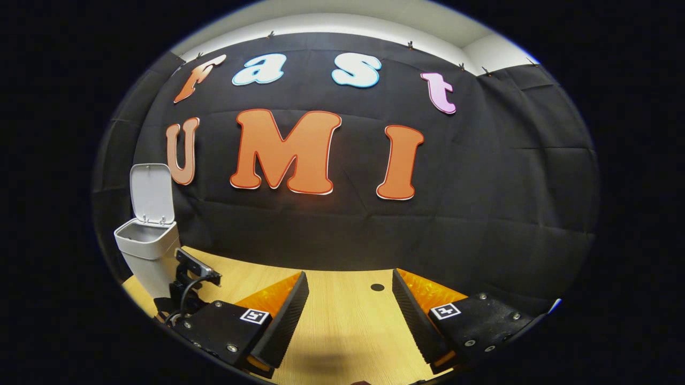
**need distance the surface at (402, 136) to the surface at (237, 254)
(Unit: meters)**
0.815 m

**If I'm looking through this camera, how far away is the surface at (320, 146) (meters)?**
0.506 m

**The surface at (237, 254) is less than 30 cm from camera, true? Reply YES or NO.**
NO

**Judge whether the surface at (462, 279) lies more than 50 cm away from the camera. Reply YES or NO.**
YES

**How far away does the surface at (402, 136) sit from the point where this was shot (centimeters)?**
54.1 cm

